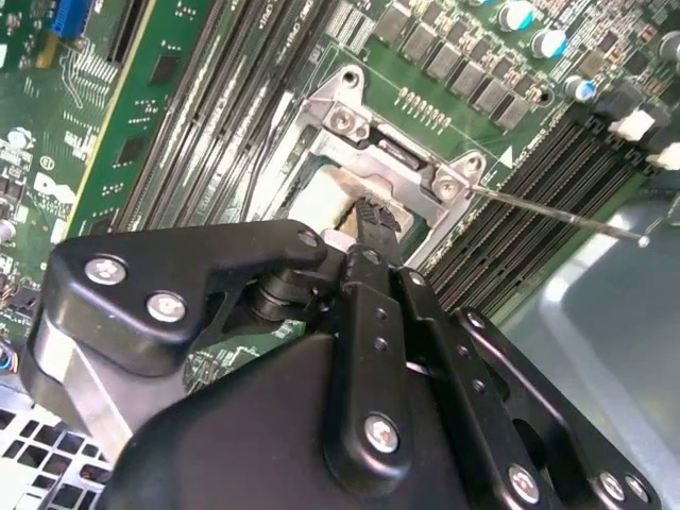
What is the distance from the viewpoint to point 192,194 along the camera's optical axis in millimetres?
164

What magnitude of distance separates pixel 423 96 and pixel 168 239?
10.4 centimetres

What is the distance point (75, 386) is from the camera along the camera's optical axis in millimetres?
68

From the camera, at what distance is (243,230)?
0.101 metres

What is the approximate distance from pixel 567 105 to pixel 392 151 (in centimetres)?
6.4

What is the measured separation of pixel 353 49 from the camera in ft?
0.461

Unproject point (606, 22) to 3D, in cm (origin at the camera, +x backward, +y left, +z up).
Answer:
(-13.6, -8.8, 7.5)

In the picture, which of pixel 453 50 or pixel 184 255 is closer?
pixel 184 255

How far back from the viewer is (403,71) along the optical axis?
0.472 feet

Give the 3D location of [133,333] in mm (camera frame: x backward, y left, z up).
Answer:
(-63, 31, -12)

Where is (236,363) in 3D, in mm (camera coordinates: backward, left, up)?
(-211, 51, -56)

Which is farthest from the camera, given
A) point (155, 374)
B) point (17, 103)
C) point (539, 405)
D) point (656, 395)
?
point (17, 103)

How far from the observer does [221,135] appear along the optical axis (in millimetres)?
153

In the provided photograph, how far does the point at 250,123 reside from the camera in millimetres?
152

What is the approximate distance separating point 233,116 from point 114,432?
116mm

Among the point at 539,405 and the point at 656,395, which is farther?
the point at 656,395

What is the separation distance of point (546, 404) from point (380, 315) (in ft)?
0.145

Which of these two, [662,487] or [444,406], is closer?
[444,406]

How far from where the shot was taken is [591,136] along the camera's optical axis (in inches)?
5.93

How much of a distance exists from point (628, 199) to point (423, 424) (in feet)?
0.470

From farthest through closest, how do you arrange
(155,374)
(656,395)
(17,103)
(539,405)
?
(17,103) > (656,395) > (539,405) > (155,374)

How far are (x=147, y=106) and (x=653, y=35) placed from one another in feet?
0.547

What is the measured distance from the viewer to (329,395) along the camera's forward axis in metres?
0.071
